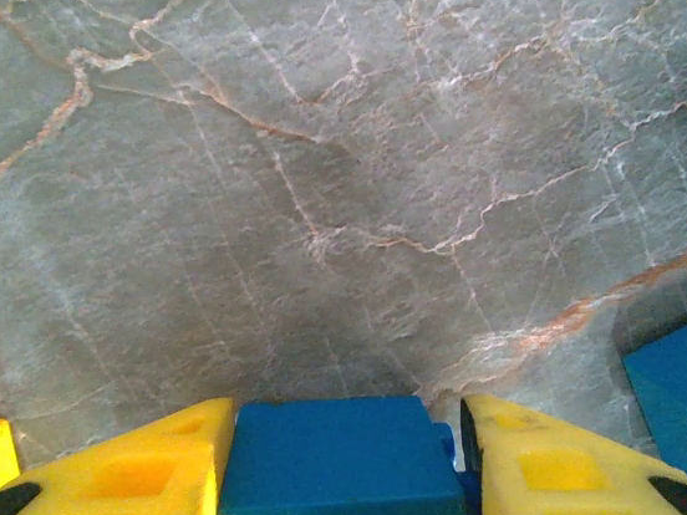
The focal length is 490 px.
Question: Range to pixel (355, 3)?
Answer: 0.088 m

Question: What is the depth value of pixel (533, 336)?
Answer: 0.106 m

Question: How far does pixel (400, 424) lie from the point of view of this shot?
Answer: 0.094 m

